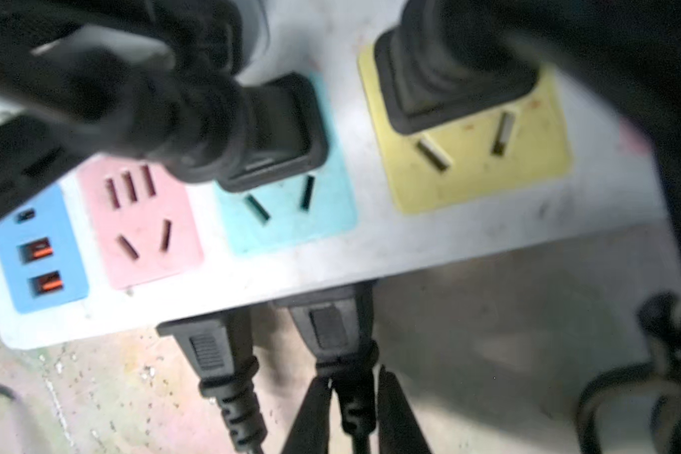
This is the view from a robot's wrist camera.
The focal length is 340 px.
The black plug seen at (275, 128) is located seven centimetres from the end effector's fingertips.
